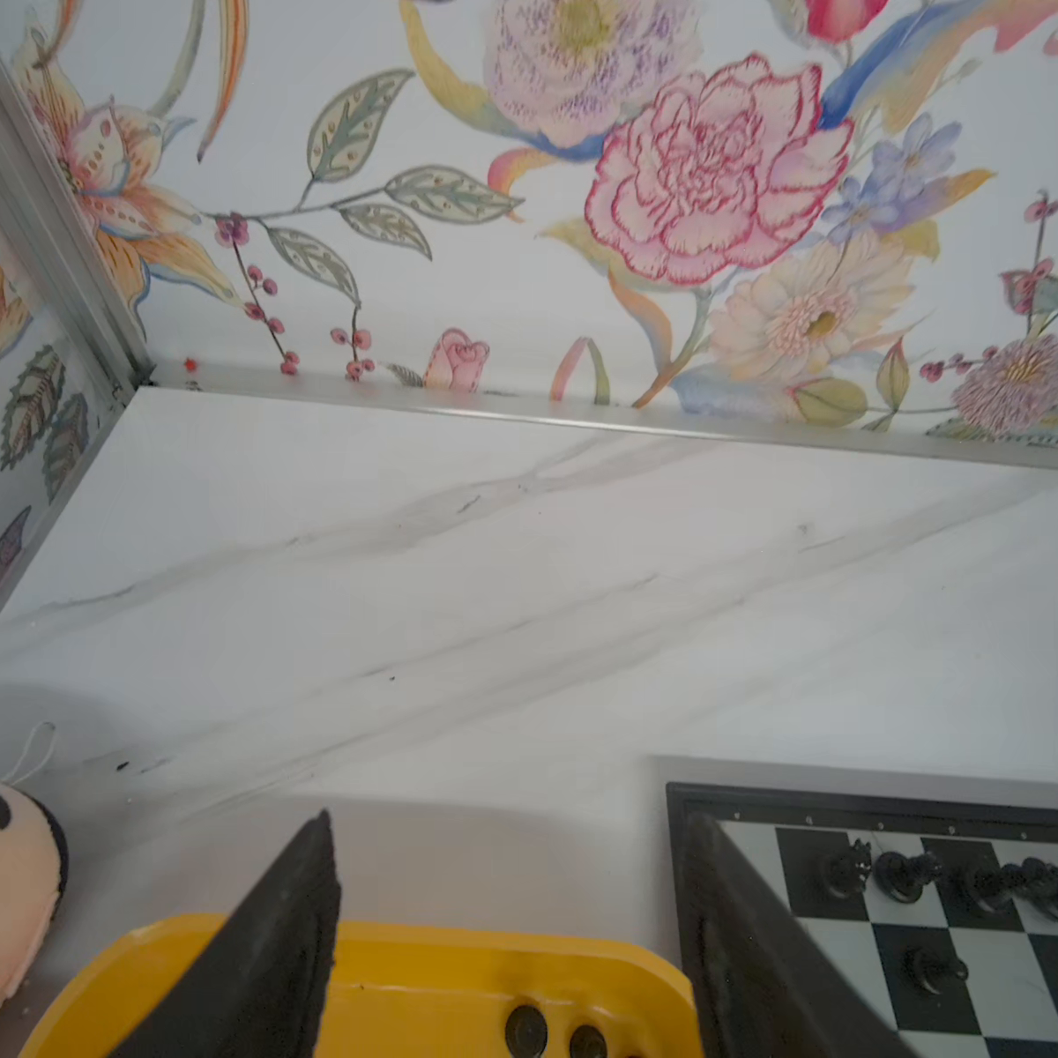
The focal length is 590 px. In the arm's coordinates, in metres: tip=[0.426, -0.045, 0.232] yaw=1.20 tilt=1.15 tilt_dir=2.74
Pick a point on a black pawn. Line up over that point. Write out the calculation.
Black pawn: pixel (904, 875)
Going straight down, the gripper lands at: (481, 956)
Gap right in the picture ≈ 0.191 m
Gap up in the picture ≈ 0.028 m
Picture right, in the arm's axes = (cos(yaw), sin(yaw)) = (cos(1.20), sin(1.20)) = (0.362, 0.932)
Picture up, in the arm's axes = (-sin(yaw), cos(yaw)) = (-0.932, 0.362)
Move = gap right × picture right + gap up × picture up = 0.191 × (0.362, 0.932) + 0.028 × (-0.932, 0.362) = (0.043, 0.188) m
Target = tip + move = (0.426, -0.045) + (0.043, 0.188) = (0.469, 0.143) m
Length of the move = √(0.043² + 0.188²) = 0.193 m
Lined up already (within 0.02 m)? 0.193 ≥ 0.02, so no
